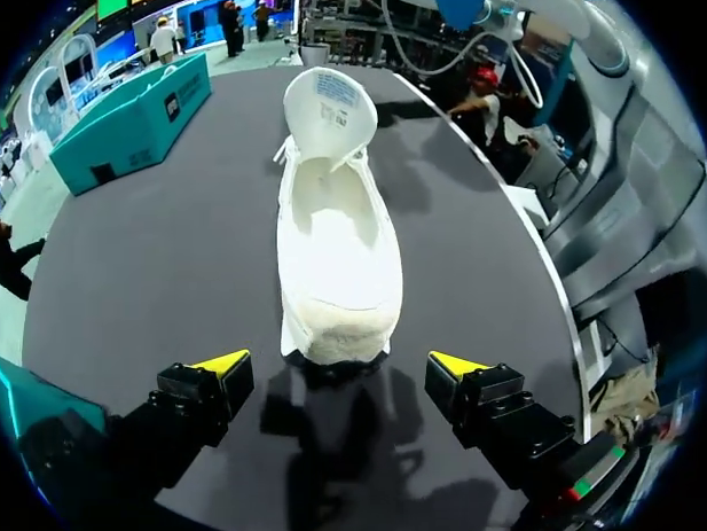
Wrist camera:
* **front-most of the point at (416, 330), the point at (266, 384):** the point at (266, 384)
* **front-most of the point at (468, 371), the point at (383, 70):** the point at (468, 371)
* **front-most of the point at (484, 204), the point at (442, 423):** the point at (442, 423)
